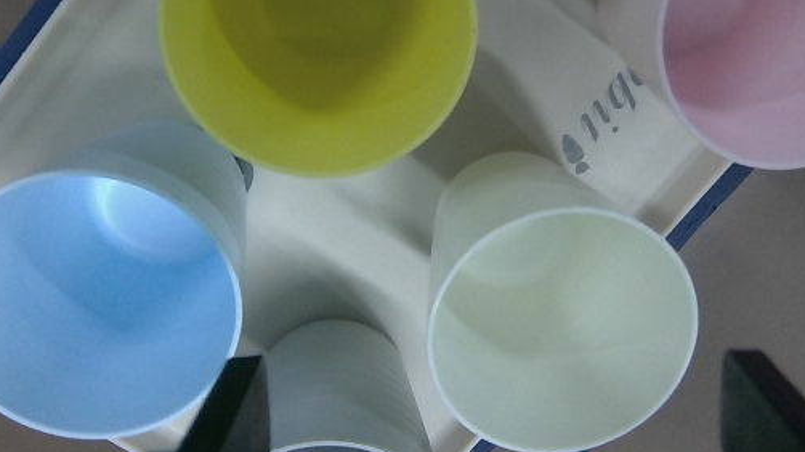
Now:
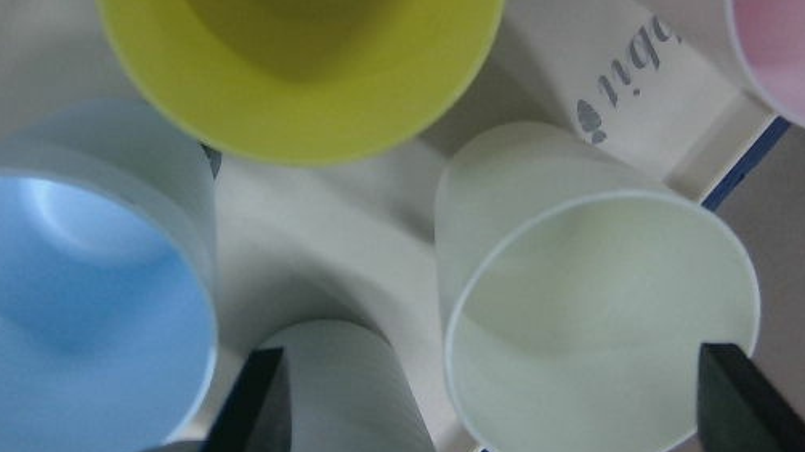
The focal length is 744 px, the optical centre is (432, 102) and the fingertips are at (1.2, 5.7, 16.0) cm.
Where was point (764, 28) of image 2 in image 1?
[720, 75]
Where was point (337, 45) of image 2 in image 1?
[351, 82]
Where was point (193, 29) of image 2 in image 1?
[234, 66]
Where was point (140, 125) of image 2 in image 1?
[188, 142]
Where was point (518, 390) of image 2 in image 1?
[497, 382]
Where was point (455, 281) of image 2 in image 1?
[437, 282]
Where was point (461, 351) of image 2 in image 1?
[447, 345]
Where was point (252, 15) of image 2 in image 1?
[283, 54]
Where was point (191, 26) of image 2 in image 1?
[233, 64]
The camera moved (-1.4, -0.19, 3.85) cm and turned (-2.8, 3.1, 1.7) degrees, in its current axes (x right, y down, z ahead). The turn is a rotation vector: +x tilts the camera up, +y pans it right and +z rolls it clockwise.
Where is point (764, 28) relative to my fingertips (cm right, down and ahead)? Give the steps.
Match in image 1: (720, 75)
Lens distortion: small
Corrected for the turn = (720, 75) rotated by (2.8, -3.1, -1.7) degrees = (674, 32)
Disparity in x = 674 - 764 = -90 px
Pixels from centre = 674 - 432 = 242 px
Depth = (focal length × move right - pixels from centre × move ahead) / disparity = (744 × (-1.4) - 242 × 3.85) / (-90) = (-1041.6 - 931.7) / (-90) = -1973.3 / (-90) = 21.9 cm
Right of the camera = (x - centre x) × depth / focal length = (764 - 432) × 21.9 / 744 = 9.8 cm
Down from the camera = (y - centre y) × depth / focal length = (28 - 102) × 21.9 / 744 = -2.2 cm
Offset = (right, down, depth) - fingertips = (9.8, -2.2, 21.9) - (1.2, 5.7, 16.0) = (8.6, -7.9, 5.9) cm
Would the fingertips close on that exact spot? no
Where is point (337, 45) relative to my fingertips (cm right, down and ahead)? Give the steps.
Match in image 1: (351, 82)
Lens distortion: small
Corrected for the turn = (351, 82) rotated by (2.8, -3.1, -1.7) degrees = (309, 48)
Disparity in x = 309 - 337 = -28 px
Pixels from centre = 309 - 432 = -123 px
Depth = (focal length × move right - pixels from centre × move ahead) / disparity = (744 × (-1.4) - (-123) × 3.85) / (-28) = (-1041.6 - (-473.55)) / (-28) = -568.05 / (-28) = 20.3 cm
Right of the camera = (x - centre x) × depth / focal length = (337 - 432) × 20.3 / 744 = -2.6 cm
Down from the camera = (y - centre y) × depth / focal length = (45 - 102) × 20.3 / 744 = -1.6 cm
Offset = (right, down, depth) - fingertips = (-2.6, -1.6, 20.3) - (1.2, 5.7, 16.0) = (-3.8, -7.3, 4.3) cm
Would the fingertips close on that exact spot? no
